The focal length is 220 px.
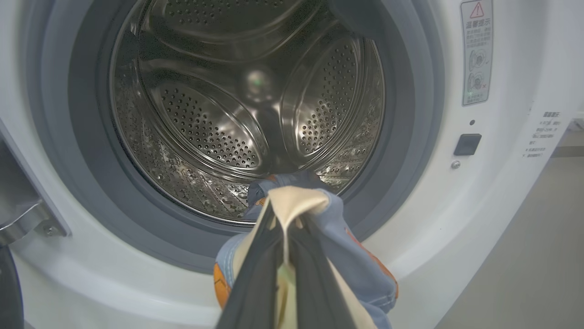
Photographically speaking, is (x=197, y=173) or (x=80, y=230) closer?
(x=80, y=230)

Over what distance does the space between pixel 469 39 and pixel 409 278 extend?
0.890 feet

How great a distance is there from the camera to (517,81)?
7.29 inches

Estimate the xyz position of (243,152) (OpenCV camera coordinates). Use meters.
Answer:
(-0.124, -0.019, 0.612)

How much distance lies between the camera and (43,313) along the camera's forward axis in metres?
0.24

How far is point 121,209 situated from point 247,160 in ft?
1.36

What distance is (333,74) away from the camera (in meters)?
0.53

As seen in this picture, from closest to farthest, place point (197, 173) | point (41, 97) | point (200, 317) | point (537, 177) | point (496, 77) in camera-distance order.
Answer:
point (41, 97) → point (496, 77) → point (537, 177) → point (200, 317) → point (197, 173)

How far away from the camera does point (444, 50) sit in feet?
0.58

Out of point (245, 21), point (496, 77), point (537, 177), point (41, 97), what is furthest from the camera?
point (245, 21)

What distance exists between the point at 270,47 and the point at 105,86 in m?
0.33

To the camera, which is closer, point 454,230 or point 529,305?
point 454,230

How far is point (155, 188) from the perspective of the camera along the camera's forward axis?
293mm

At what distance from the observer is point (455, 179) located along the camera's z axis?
241mm

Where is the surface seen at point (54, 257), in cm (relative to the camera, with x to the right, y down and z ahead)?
(-24.5, 10.2, 22.4)

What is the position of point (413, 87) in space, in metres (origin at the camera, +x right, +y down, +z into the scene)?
(0.104, -0.061, 0.187)

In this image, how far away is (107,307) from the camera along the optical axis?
9.80 inches

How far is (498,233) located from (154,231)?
40.3 centimetres

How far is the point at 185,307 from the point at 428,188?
0.33m

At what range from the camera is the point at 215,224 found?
0.33m

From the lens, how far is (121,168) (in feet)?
0.80

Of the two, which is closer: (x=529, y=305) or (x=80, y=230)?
(x=80, y=230)

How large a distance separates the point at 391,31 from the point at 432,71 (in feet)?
0.16
